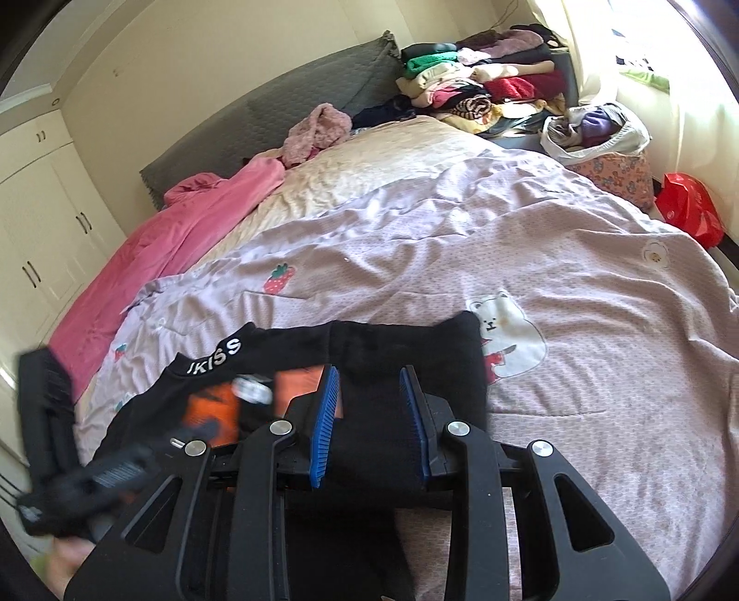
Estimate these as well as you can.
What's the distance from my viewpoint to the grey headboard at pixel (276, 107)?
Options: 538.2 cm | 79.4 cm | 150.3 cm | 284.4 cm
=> 150.3 cm
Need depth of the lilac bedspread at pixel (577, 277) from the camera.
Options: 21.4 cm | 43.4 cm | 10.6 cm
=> 21.4 cm
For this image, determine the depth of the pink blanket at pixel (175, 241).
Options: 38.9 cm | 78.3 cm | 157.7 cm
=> 78.3 cm
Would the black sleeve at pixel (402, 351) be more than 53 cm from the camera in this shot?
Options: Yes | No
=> No
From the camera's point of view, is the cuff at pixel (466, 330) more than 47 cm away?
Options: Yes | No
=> No
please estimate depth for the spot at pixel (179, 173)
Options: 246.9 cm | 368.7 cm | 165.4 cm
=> 165.4 cm
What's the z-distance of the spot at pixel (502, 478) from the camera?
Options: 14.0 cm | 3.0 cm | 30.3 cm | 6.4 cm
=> 6.4 cm
